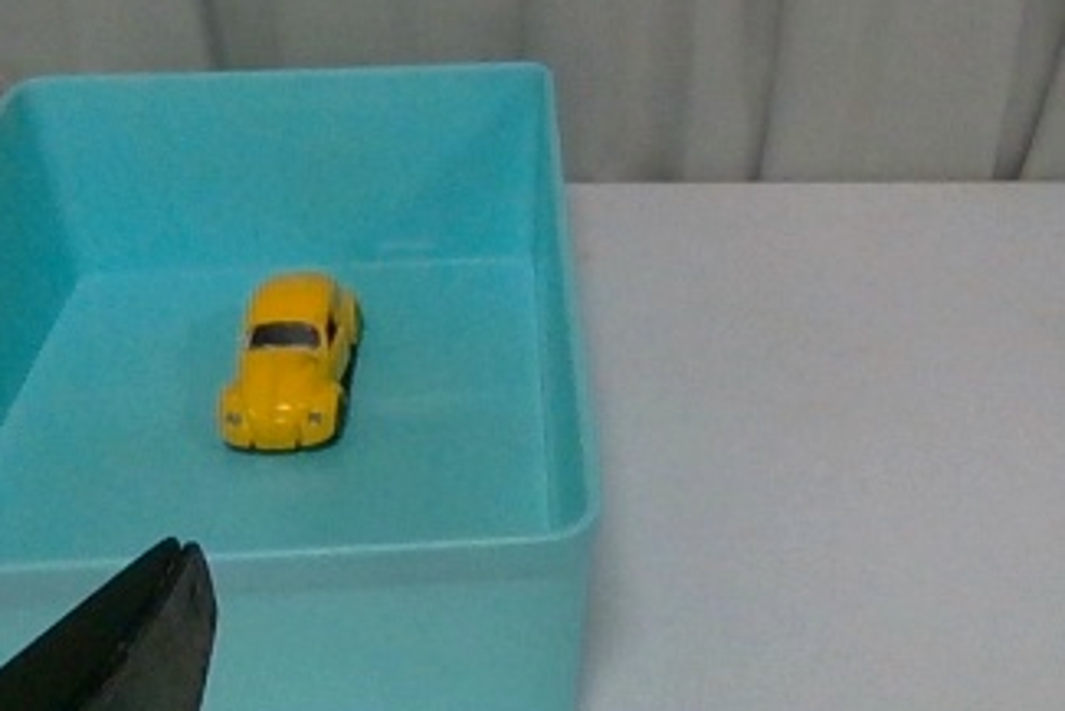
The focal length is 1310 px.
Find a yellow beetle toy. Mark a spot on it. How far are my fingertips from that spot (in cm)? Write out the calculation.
Where the fingertips would meet: at (713, 550), depth ≈ 10.2 cm
Yellow beetle toy: at (290, 365), depth ≈ 49.7 cm
Ahead = object depth - fingertip depth = 49.7 - 10.2 = 39.5 cm
Right of the fingertips ≈ -12.6 cm
Down from the fingertips ≈ 1.3 cm
Distance = √(ahead² + right² + down²) = √(39.5² + (-12.6)² + 1.3²) = 41.5 cm
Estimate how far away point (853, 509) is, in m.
0.491
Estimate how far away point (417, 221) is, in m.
0.599
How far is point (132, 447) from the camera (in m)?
0.509
